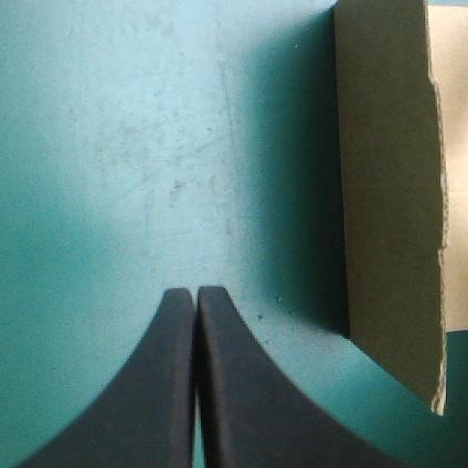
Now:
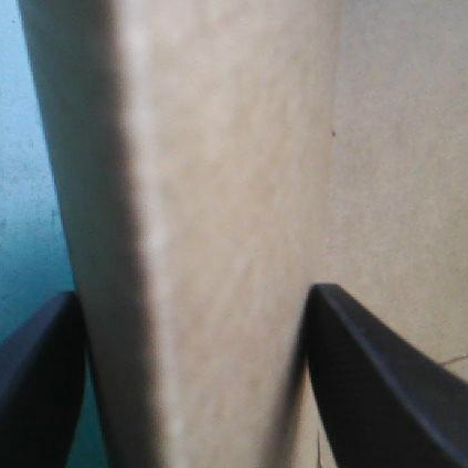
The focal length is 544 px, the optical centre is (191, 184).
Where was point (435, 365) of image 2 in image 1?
on the gripper
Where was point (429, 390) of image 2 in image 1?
on the gripper
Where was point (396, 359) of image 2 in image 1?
on the gripper
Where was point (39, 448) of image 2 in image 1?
on the gripper
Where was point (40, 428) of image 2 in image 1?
on the gripper
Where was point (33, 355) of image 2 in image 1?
on the gripper
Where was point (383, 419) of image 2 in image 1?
on the gripper
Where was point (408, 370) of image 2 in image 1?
on the gripper
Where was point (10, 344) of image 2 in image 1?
on the gripper
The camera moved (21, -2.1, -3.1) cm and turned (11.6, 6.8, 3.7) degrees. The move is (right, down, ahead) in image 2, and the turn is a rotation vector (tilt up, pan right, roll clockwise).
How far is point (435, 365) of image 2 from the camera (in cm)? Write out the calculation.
Same point in image 1: it moves with the camera, so can't triangulate
Estimated depth ≈ 8.4 cm
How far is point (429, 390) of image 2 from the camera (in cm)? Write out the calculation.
Same point in image 1: it moves with the camera, so can't triangulate
Estimated depth ≈ 7.7 cm
